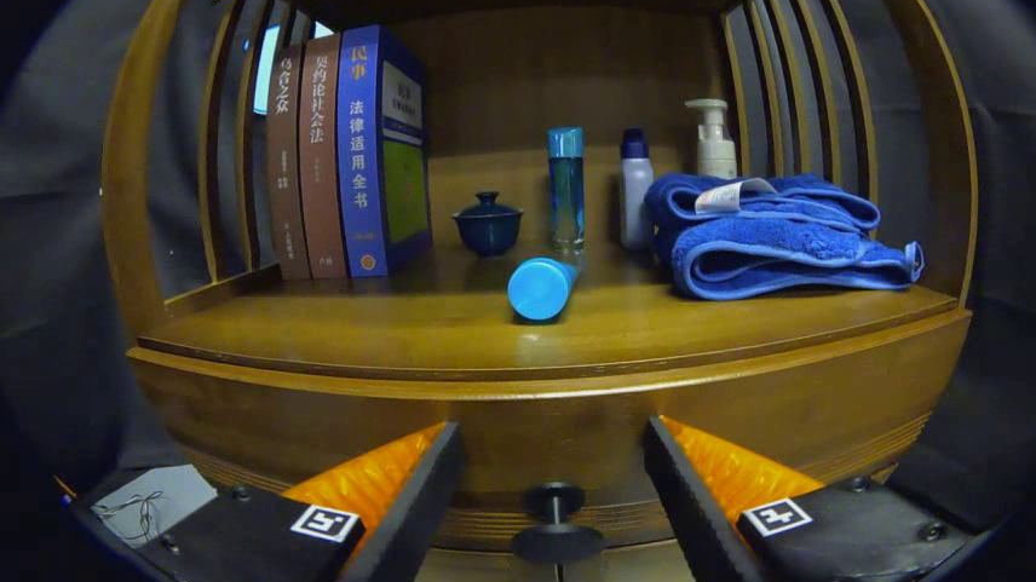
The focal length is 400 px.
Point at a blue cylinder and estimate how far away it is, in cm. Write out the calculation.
Location: (544, 288)
Opposite edges: (508, 280), (568, 300)
Apparent size = sqrt((568 - 508)^2 + (300 - 280)^2) = 63 px
Actual size ≈ 3.2 cm
Depth = focal length * actual size / apparent size = 400 * 3.2 / 63 = 20.3 cm
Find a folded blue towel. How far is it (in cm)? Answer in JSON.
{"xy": [786, 240], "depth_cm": 19.7}
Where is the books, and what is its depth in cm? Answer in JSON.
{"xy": [347, 166], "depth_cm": 30.6}
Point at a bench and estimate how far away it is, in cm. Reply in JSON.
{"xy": [347, 330], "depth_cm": 19.1}
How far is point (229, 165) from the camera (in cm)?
25.7
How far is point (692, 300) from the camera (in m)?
0.220
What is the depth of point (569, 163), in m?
0.383
